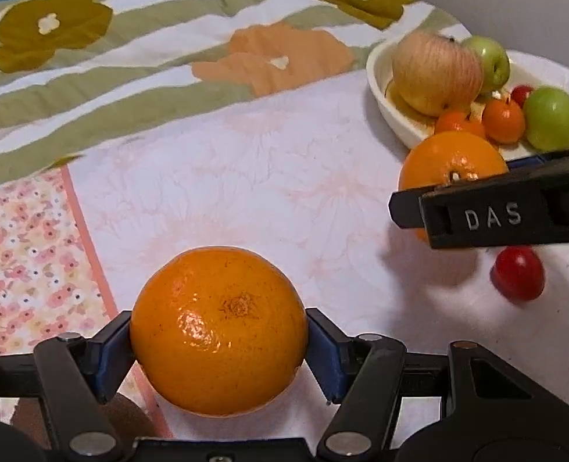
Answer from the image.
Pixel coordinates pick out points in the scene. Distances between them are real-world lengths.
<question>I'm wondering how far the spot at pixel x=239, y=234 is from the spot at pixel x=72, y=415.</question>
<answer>7.3 inches</answer>
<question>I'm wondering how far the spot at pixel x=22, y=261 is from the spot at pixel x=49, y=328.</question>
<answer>2.1 inches</answer>
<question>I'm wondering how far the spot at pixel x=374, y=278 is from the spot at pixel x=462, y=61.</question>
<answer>6.8 inches</answer>
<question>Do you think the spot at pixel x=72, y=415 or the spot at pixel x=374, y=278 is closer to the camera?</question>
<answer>the spot at pixel x=72, y=415</answer>
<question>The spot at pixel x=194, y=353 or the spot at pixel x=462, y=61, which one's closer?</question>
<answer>the spot at pixel x=194, y=353</answer>
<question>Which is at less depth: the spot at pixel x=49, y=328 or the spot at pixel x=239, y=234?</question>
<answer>the spot at pixel x=49, y=328</answer>
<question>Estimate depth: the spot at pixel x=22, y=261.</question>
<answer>8.9 inches</answer>
